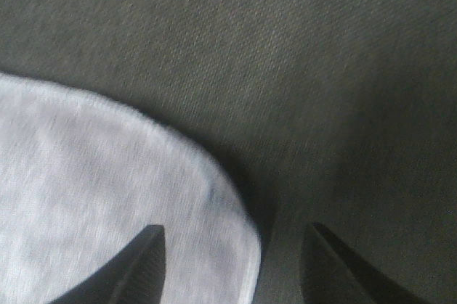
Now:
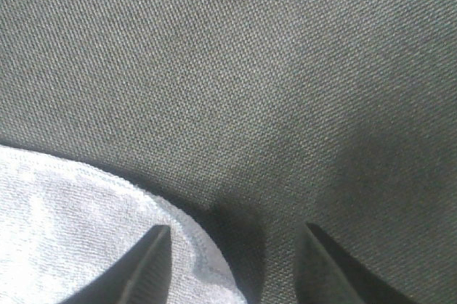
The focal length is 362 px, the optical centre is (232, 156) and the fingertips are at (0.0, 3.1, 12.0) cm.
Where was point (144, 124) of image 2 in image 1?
[151, 52]
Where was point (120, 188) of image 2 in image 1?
[128, 120]
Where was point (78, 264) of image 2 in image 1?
[87, 199]
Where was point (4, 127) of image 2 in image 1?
[5, 55]
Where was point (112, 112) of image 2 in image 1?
[118, 38]
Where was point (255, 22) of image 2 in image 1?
out of view
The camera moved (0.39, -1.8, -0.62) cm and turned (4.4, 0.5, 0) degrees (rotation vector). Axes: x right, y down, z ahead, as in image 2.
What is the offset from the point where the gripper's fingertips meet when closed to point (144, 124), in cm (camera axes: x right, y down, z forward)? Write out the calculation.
Match in image 1: (151, 52)
Lens distortion: small
With the camera's turn undone = (151, 52) rotated by (-4.4, -0.5, 0) degrees = (149, 81)
Parallax in y = 81 - 124 = -43 px
Pixels from centre = 81 - 156 = -75 px
Depth = (focal length · move down - pixels from centre · move ahead) / parallax = (362 · (-1.8) - (-75) · (-0.62)) / (-43) = (-651.6 - 46.5) / (-43) = -698.1 / (-43) = 16.2 cm
Right of the camera = (x - centre x) · depth / focal length = (144 - 232) · 16.2 / 362 = -3.9 cm
Down from the camera = (y - centre y) · depth / focal length = (124 - 156) · 16.2 / 362 = -1.4 cm
Offset = (right, down, depth) - fingertips = (-3.9, -1.4, 16.2) - (0.0, 3.1, 12.0) = (-3.9, -4.5, 4.2) cm
Between the fingers? no
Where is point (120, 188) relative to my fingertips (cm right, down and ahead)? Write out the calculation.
Match in image 1: (128, 120)
Lens distortion: small
With the camera's turn undone = (128, 120) rotated by (-4.4, -0.5, 0) degrees = (125, 148)
Parallax in y = 148 - 188 = -40 px
Pixels from centre = 148 - 156 = -8 px
Depth = (focal length · move down - pixels from centre · move ahead) / parallax = (362 · (-1.8) - (-8) · (-0.62)) / (-40) = (-651.6 - 4.96) / (-40) = -656.56 / (-40) = 16.4 cm
Right of the camera = (x - centre x) · depth / focal length = (120 - 232) · 16.4 / 362 = -5.1 cm
Down from the camera = (y - centre y) · depth / focal length = (188 - 156) · 16.4 / 362 = 1.4 cm
Offset = (right, down, depth) - fingertips = (-5.1, 1.4, 16.4) - (0.0, 3.1, 12.0) = (-5.1, -1.7, 4.4) cm
Between the fingers? no
